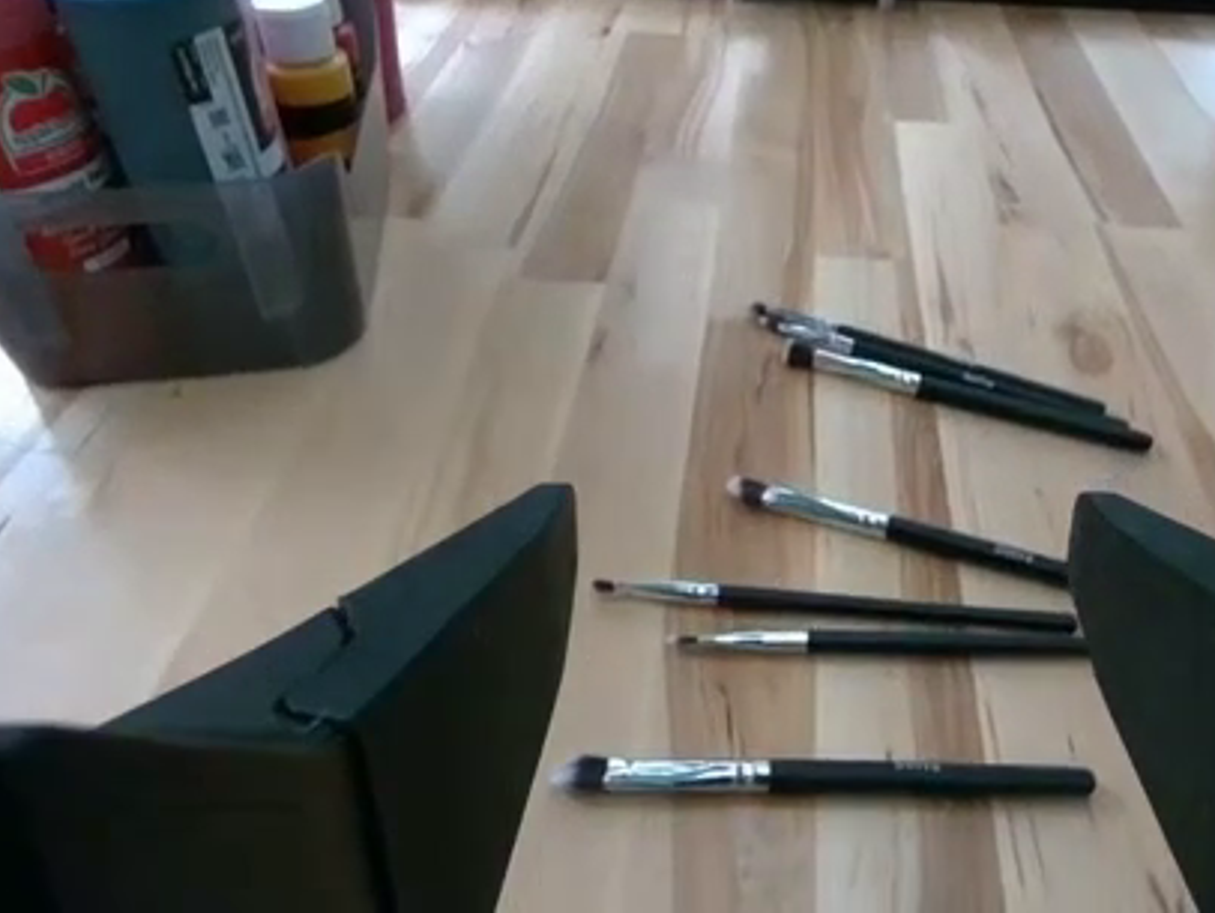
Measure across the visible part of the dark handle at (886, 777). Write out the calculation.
Real span ≈ 8.1 cm
Edges: (773, 775), (1093, 783)
Span in pixels = √((1093 - 773)² + (783 - 775)²) = 320 px
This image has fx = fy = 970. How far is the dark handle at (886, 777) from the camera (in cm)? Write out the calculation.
Distance = focal length × real span / span in pixels = 970 × 8.1 / 320 = 24.6 cm
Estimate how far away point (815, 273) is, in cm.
42.6
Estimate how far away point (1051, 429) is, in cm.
35.2
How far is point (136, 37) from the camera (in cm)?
28.4
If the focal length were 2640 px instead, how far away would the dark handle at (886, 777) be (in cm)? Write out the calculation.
Distance = focal length × real span / span in pixels = 2640 × 8.1 / 320 = 66.8 cm
